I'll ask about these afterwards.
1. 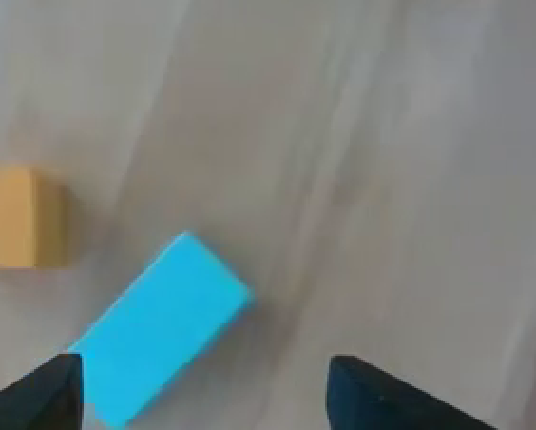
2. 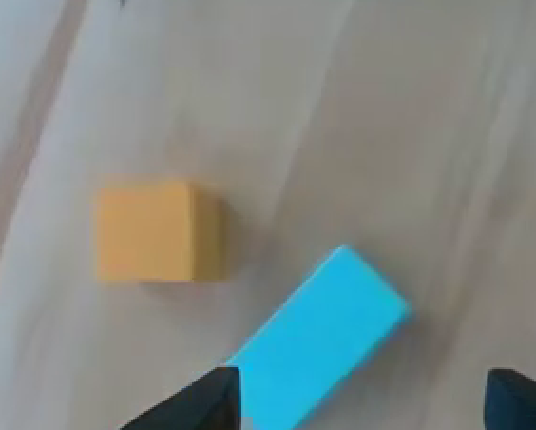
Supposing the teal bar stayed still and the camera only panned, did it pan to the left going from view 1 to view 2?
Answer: yes
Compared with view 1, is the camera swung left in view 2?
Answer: yes
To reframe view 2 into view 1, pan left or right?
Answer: right
